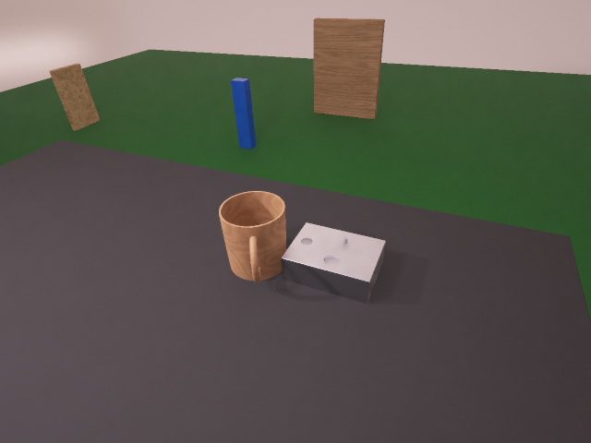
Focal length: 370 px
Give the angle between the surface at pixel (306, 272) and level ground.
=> 90°
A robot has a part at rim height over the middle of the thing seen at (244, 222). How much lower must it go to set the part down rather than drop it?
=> 3.9 inches
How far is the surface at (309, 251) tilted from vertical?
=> 90°
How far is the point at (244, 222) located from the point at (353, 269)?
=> 8.0 inches
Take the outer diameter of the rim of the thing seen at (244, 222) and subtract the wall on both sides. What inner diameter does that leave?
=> 3.7 inches
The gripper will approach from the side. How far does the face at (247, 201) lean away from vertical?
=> 1°
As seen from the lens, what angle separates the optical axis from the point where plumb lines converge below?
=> 54°
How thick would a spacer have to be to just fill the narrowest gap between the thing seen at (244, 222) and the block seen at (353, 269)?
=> 0.3 inches
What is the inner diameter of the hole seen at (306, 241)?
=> 0.7 inches
